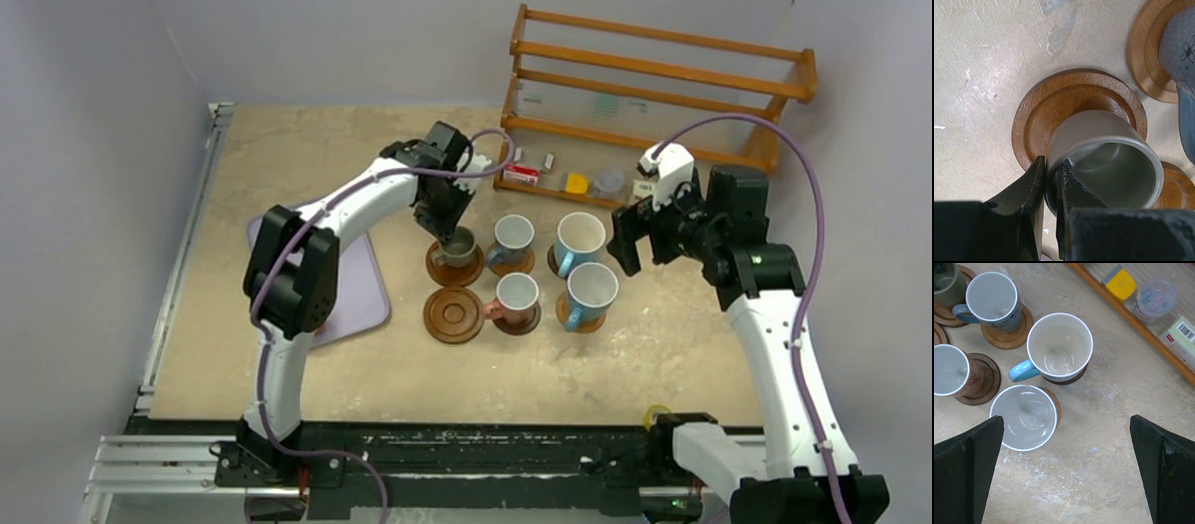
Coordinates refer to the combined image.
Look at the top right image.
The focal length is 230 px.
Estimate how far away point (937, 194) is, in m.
0.209
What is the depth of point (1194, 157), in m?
0.139
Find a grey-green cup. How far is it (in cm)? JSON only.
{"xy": [1109, 155], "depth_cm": 17.1}
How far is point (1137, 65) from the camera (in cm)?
16.6
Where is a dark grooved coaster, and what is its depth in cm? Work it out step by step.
Position in the image: (1044, 108)
Endpoints: (1011, 129), (1137, 96)
Size in the image = √((1137 - 1011)² + (129 - 96)²) = 130 px
Real size ≈ 9.8 cm
Distance from the camera = focal length × real size / size in the image = 230 × 9.8 / 130 = 17.3 cm
